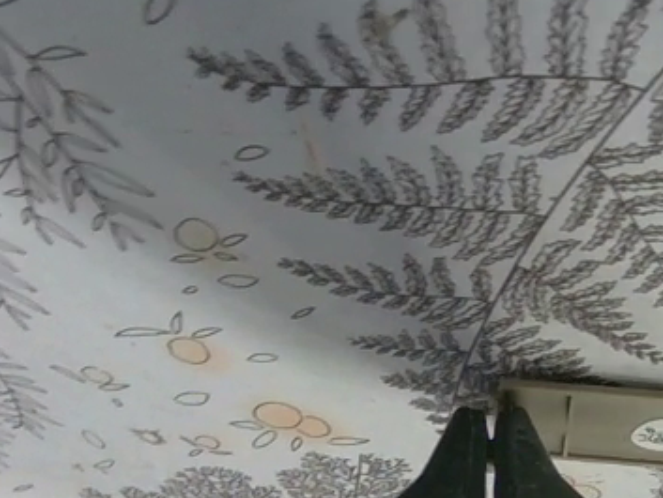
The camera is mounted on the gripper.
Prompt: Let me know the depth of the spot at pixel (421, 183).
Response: 116 mm

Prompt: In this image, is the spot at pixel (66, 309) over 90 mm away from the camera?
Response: yes

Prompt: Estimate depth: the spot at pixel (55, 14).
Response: 112 mm

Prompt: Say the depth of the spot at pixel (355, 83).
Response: 107 mm

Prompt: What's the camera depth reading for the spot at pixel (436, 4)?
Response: 95 mm

